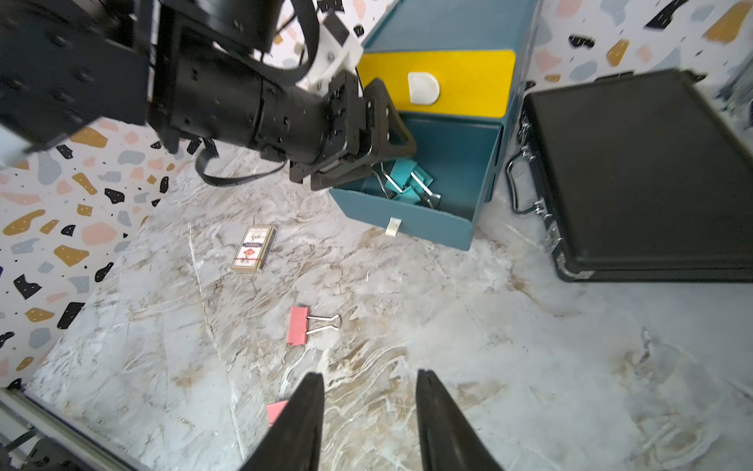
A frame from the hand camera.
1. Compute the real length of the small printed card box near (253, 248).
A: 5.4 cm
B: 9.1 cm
B
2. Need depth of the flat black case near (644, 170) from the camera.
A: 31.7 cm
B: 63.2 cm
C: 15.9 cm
A
